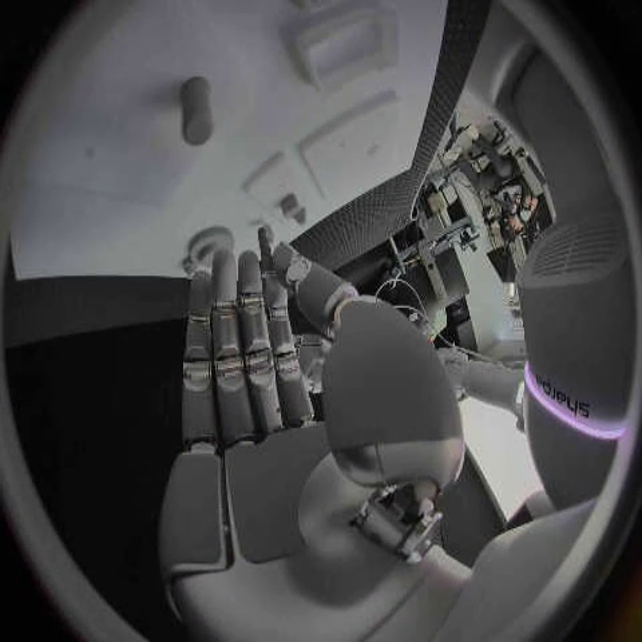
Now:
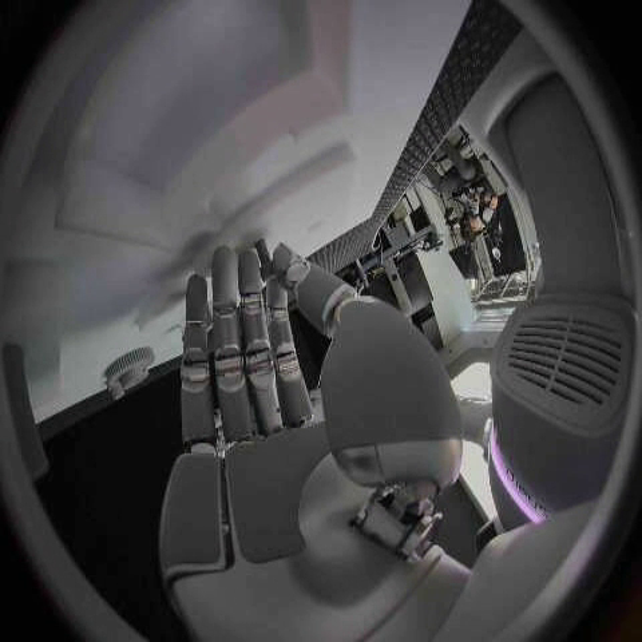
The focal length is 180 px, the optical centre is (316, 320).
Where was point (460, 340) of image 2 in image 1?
[495, 348]
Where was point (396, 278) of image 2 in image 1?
[432, 268]
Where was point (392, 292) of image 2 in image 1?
[429, 280]
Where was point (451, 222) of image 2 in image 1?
[489, 221]
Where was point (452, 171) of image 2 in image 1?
[489, 168]
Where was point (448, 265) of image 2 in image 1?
[486, 265]
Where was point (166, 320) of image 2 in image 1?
[258, 201]
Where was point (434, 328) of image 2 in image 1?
[468, 332]
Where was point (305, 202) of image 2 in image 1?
[368, 126]
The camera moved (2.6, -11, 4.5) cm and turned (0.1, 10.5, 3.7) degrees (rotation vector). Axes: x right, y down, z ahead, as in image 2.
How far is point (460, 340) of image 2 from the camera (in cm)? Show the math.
In image 1: (495, 348)
Lens distortion: too large to triangulate
Depth ≈ 312.2 cm
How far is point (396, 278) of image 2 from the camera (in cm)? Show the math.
In image 1: (432, 268)
Lens distortion: too large to triangulate
Depth ≈ 120.1 cm
